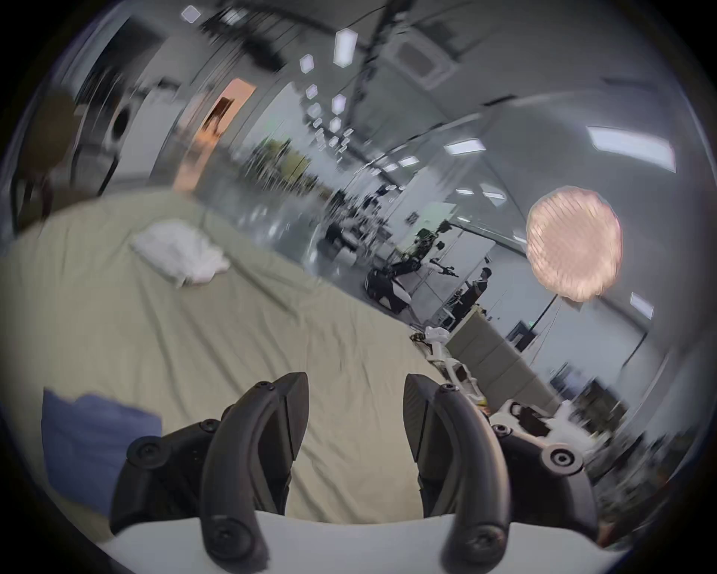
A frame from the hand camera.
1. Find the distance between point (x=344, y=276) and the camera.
319.9 cm
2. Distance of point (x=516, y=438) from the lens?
4.8 cm
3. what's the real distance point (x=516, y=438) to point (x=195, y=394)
41.7 cm
